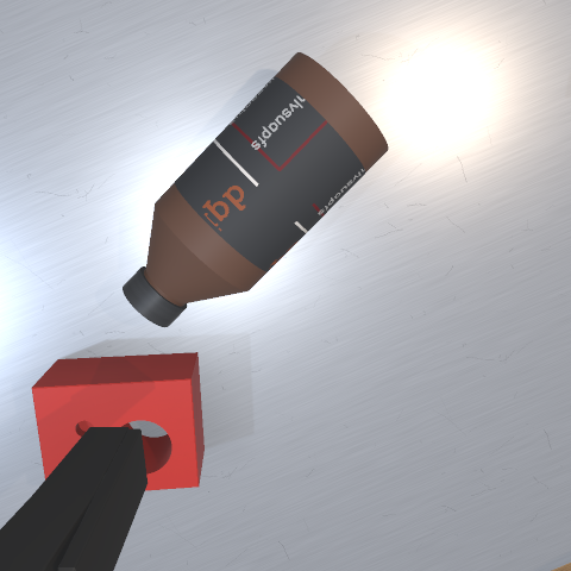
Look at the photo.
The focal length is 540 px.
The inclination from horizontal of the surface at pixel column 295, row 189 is 18°.
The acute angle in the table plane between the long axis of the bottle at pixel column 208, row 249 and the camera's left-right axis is 45°.
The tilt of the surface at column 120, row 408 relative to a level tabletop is 0°.
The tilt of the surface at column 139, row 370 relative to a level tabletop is 90°.
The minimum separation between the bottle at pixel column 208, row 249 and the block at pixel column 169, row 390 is 2.7 cm.
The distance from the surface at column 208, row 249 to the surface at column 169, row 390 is 8.4 cm.
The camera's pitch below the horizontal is 76°.
